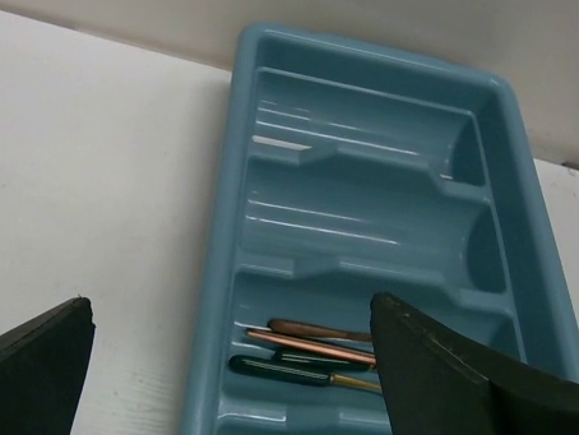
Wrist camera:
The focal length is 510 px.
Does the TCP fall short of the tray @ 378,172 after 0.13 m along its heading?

Yes.

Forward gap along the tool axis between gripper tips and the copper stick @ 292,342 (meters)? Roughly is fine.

0.12 m.

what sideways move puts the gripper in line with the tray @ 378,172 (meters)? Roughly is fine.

Right by 0.13 m.

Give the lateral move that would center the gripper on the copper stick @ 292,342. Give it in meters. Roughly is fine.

Right by 0.04 m.

